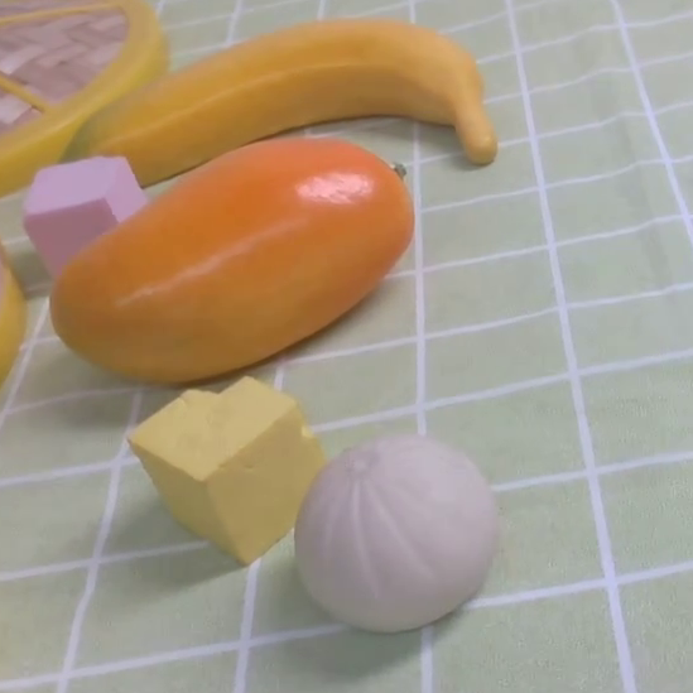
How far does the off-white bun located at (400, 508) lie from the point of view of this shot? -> It's 27.1 cm away.
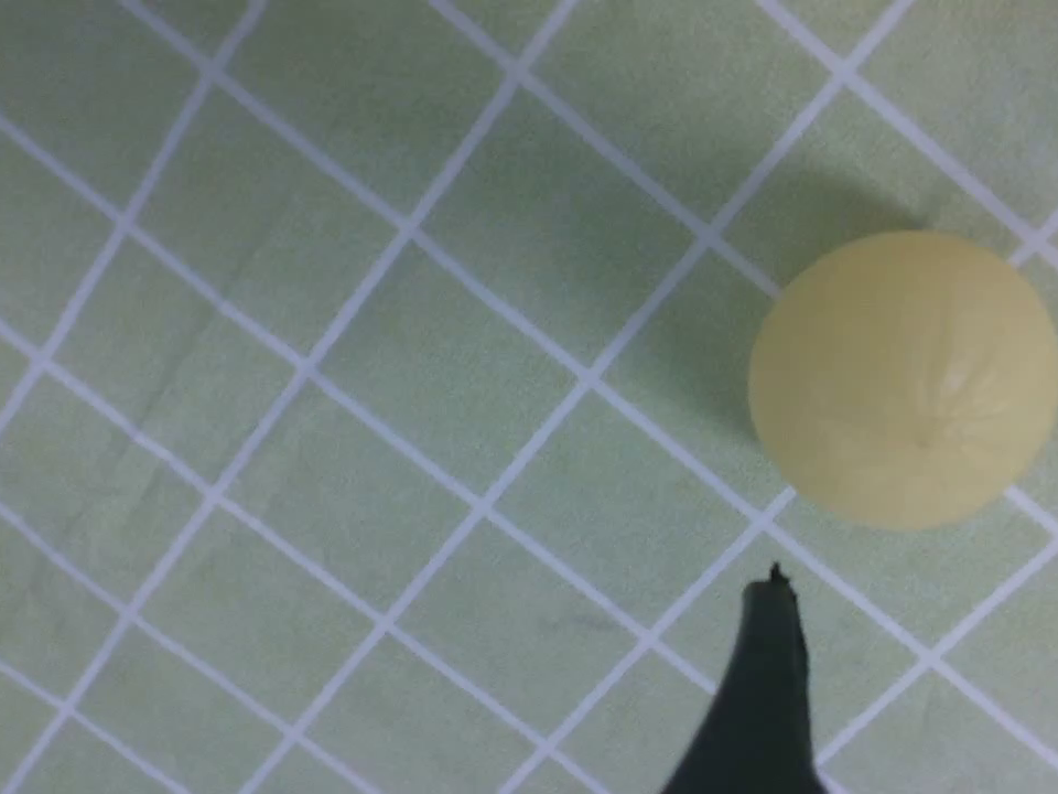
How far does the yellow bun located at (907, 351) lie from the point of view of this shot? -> It's 16.8 cm away.
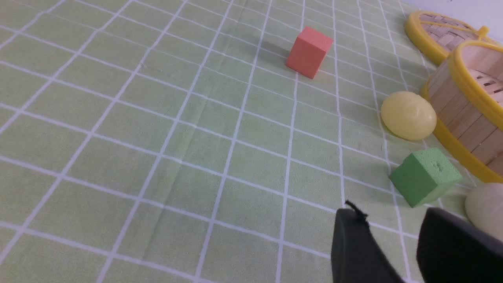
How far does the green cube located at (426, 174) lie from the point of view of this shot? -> It's 29.7 cm away.
